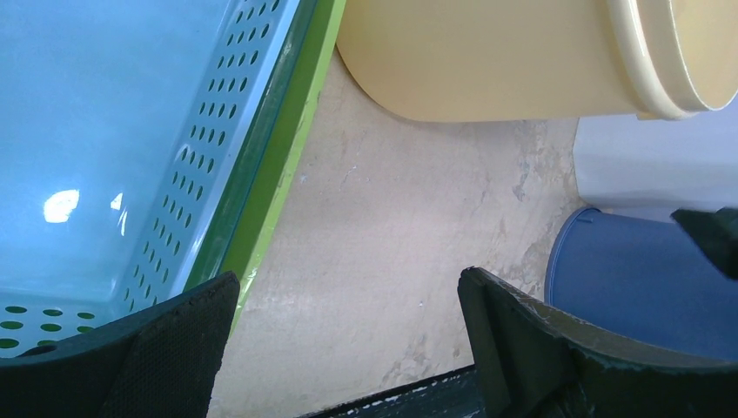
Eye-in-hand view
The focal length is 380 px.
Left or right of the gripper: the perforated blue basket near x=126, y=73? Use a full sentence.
To bring the tool in line with the perforated blue basket near x=126, y=73, nudge it left.
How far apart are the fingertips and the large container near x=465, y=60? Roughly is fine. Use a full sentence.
The separation between the fingertips and the large container near x=465, y=60 measures 16 cm.
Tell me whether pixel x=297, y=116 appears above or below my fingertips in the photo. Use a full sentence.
Pixel x=297, y=116 appears above the fingertips in the photo.
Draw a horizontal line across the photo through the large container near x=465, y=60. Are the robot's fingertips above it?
No.
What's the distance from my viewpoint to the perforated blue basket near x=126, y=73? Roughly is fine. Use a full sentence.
The z-distance from the camera to the perforated blue basket near x=126, y=73 is 21 cm.
